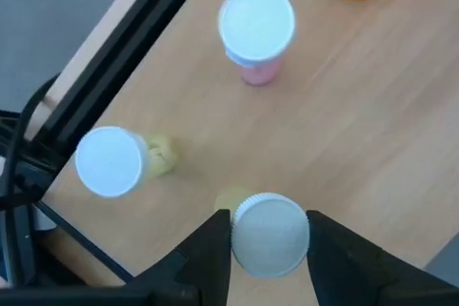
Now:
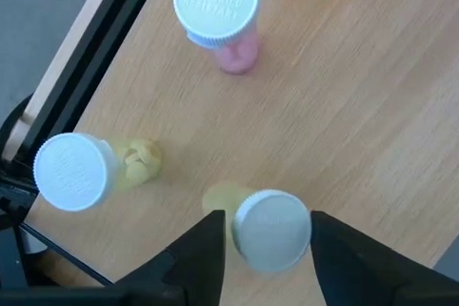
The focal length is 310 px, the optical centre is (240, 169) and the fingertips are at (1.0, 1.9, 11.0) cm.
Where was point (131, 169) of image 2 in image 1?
[152, 161]
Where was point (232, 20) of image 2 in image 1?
[268, 45]
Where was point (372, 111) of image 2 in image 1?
[379, 129]
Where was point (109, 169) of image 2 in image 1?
[143, 163]
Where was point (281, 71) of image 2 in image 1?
[298, 86]
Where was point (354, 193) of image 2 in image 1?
[353, 203]
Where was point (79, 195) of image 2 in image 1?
[114, 184]
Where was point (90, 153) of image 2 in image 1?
[129, 146]
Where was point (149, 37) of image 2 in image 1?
[181, 42]
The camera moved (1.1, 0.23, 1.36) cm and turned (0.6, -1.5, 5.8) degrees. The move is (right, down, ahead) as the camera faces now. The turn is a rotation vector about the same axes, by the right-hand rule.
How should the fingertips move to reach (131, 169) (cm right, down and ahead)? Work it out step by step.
Same point in image 1: (152, 161)
Lens distortion: small
With the camera's turn undone = (152, 161) rotated by (-0.6, 1.5, -5.8) degrees = (161, 173)
Shift in x = 161 - 131 = 30 px
Pixels from centre = 161 - 240 = -79 px
Depth = (focal length · move right - pixels from centre · move ahead) / shift = (310 · 1.1 - (-79) · 1.36) / 30 = (341 - (-107.44)) / 30 = 448.44 / 30 = 14.9 cm
Right of the camera = (x - centre x) · depth / focal length = (131 - 240) · 14.9 / 310 = -5.2 cm
Down from the camera = (y - centre y) · depth / focal length = (169 - 169) · 14.9 / 310 = 0.0 cm
From the fingertips = (right, down, depth) - fingertips = (-5.2, 0.0, 14.9) - (1.0, 1.9, 11.0) = (-6.2, -1.9, 3.9) cm
Would the fingertips close on that exact spot? no
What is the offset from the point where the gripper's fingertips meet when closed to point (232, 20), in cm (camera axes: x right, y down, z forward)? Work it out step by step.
Same point in image 1: (268, 45)
Lens distortion: small
With the camera's turn undone = (268, 45) rotated by (-0.6, 1.5, -5.8) degrees = (264, 46)
Shift in x = 264 - 232 = 32 px
Pixels from centre = 264 - 240 = 24 px
Depth = (focal length · move right - pixels from centre · move ahead) / shift = (310 · 1.1 - 24 · 1.36) / 32 = (341 - 32.64) / 32 = 308.36 / 32 = 9.6 cm
Right of the camera = (x - centre x) · depth / focal length = (232 - 240) · 9.6 / 310 = -0.2 cm
Down from the camera = (y - centre y) · depth / focal length = (20 - 169) · 9.6 / 310 = -4.6 cm
From the fingertips = (right, down, depth) - fingertips = (-0.2, -4.6, 9.6) - (1.0, 1.9, 11.0) = (-1.2, -6.5, -1.4) cm
Would the fingertips close on that exact spot? no
